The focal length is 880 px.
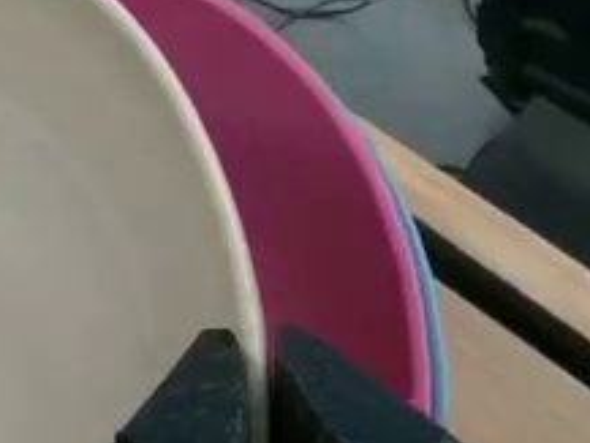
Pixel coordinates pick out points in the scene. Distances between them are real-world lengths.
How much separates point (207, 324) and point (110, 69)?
46 mm

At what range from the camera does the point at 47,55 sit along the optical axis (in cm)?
15.5

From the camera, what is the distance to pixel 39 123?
0.525 ft

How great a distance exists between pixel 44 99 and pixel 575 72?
38.21 inches

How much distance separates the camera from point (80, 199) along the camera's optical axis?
15.7cm

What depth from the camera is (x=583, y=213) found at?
0.715m

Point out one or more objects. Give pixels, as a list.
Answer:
- pink plate [335,270]

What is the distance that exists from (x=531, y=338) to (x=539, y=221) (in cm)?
40.0

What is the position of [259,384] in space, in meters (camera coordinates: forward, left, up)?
(0.095, 0.004, -0.017)

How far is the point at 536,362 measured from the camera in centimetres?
32.7

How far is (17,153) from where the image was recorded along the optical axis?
0.164 meters

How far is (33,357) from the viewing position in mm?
161

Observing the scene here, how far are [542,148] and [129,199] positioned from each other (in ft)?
2.083

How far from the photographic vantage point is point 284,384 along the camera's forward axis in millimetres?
90

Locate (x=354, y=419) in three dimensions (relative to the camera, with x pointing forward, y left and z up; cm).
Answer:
(8.0, -0.5, -1.8)
